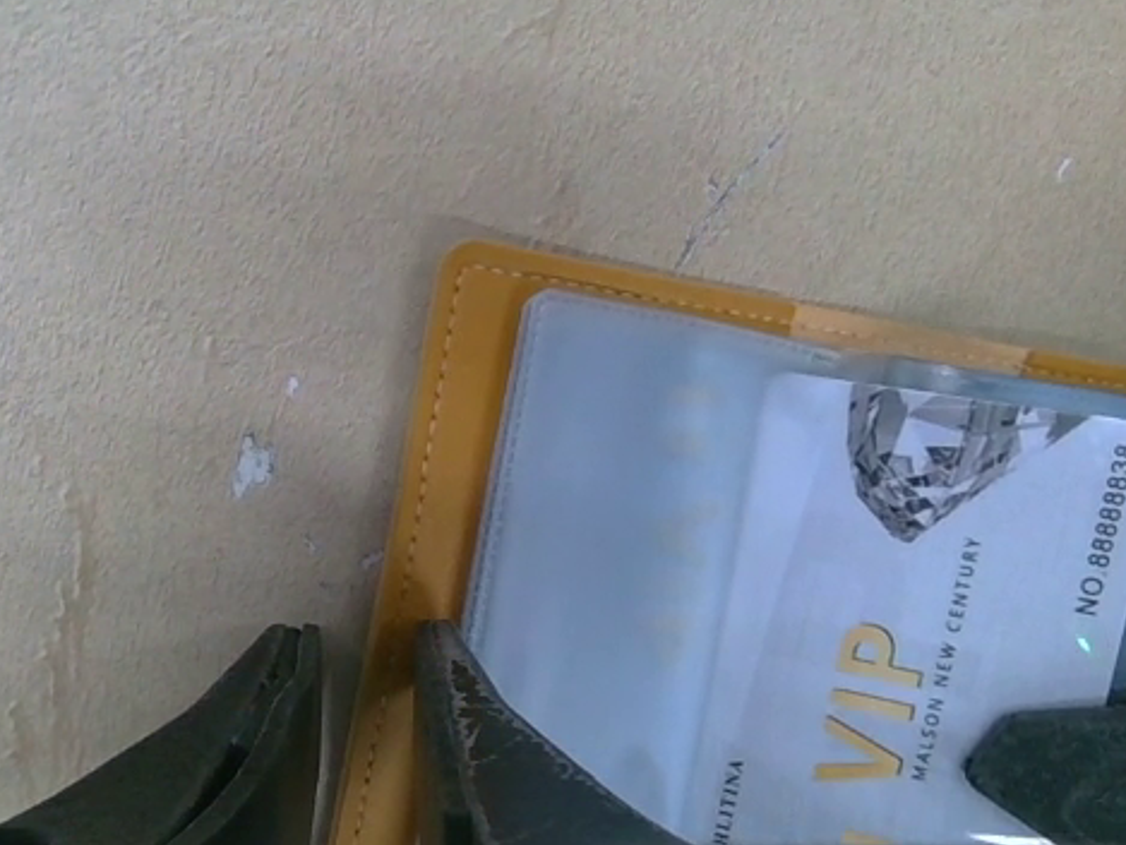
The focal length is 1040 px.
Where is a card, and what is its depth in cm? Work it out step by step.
Location: (944, 510)
Opposite edges: (727, 597), (1112, 669)
Size in the image = √((1112 - 727)² + (669 - 597)²) = 392 px
True size ≈ 5.7 cm
Depth = focal length · true size / size in the image = 1040 · 5.7 / 392 = 15.1 cm
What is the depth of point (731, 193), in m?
0.153
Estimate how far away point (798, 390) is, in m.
0.151
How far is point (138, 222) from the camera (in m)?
0.133
